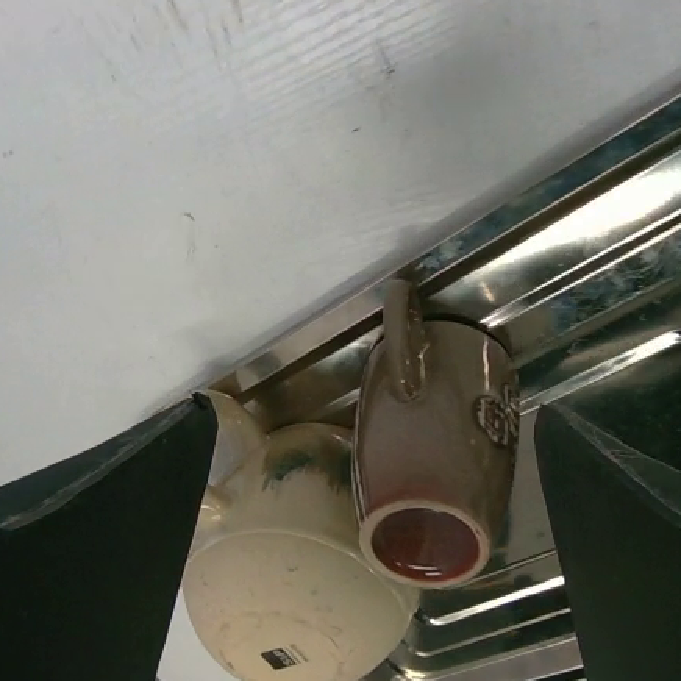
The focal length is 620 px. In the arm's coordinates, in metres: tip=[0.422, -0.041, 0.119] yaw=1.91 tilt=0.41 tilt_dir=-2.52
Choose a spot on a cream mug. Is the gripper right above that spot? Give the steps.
Cream mug: pixel (294, 589)
Where the gripper would land: (413, 269)
Error right in the picture ~ -0.033 m
Error up in the picture ~ -0.093 m
Picture right, in the arm's axes = (cos(yaw), sin(yaw)) = (cos(1.91), sin(1.91)) = (-0.333, 0.943)
Picture up, in the arm's axes = (-sin(yaw), cos(yaw)) = (-0.943, -0.333)
Move = error right * picture right + error up * picture up = -0.033 * (-0.333, 0.943) + (-0.093) * (-0.943, -0.333) = (0.099, 0.000) m
Goal = tip + move = (0.422, -0.041) + (0.099, 0.000) = (0.521, -0.041) m
Length of the move = sqrt(0.099**2 + 0.000**2) = 0.099 m
Lined up (within 0.02 m)? 0.099 >= 0.02, so no
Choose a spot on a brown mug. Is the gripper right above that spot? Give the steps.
Brown mug: pixel (434, 449)
Where the gripper would land: (413, 269)
Error right in the picture ~ 0.015 m
Error up in the picture ~ -0.036 m
Picture right, in the arm's axes = (cos(yaw), sin(yaw)) = (cos(1.91), sin(1.91)) = (-0.333, 0.943)
Picture up, in the arm's axes = (-sin(yaw), cos(yaw)) = (-0.943, -0.333)
Move = error right * picture right + error up * picture up = 0.015 * (-0.333, 0.943) + (-0.036) * (-0.943, -0.333) = (0.029, 0.026) m
Goal = tip + move = (0.422, -0.041) + (0.029, 0.026) = (0.451, -0.015) m
Length of the move = sqrt(0.029**2 + 0.026**2) = 0.039 m
Lined up (within 0.02 m)? 0.039 >= 0.02, so no
